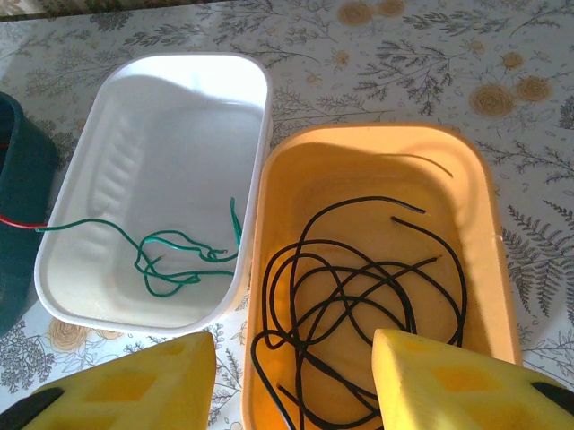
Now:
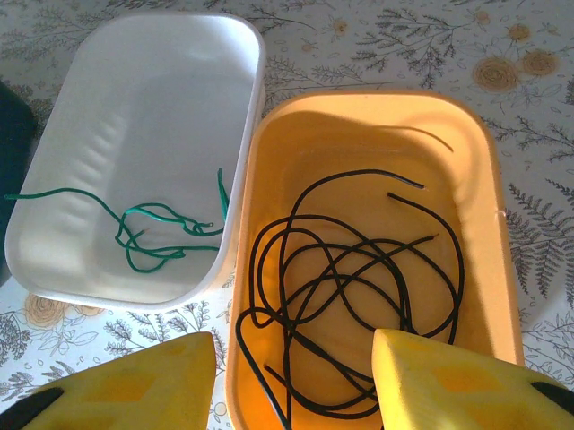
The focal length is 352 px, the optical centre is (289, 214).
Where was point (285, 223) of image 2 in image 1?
[295, 248]
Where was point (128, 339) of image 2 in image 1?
hidden
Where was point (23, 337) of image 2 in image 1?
[48, 360]
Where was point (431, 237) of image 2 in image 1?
[434, 259]
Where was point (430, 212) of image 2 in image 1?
[433, 235]
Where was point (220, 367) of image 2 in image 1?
[234, 387]
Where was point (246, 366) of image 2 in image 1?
[260, 386]
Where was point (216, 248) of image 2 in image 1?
[230, 273]
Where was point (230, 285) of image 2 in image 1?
[243, 307]
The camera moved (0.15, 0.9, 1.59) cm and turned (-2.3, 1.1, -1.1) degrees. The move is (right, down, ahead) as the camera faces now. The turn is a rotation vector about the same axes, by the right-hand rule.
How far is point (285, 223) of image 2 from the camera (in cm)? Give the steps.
Same point in image 1: (295, 248)
Lens distortion: small
Without the rotation = (295, 248) rotated by (2.3, -1.1, 1.1) degrees = (288, 234)
Shift in y = 234 − 223 = 11 px
Pixels from centre = 234 − 214 = 20 px
Depth = (focal length × move down − pixels from centre × move ahead) ÷ shift = (352 × 0.9 − 20 × 1.59) ÷ 11 = (316.8 − 31.8) ÷ 11 = 285 ÷ 11 = 25.9 cm
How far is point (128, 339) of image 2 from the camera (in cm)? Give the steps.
Same point in image 1: hidden, so can't triangulate
Depth ≈ 27.7 cm
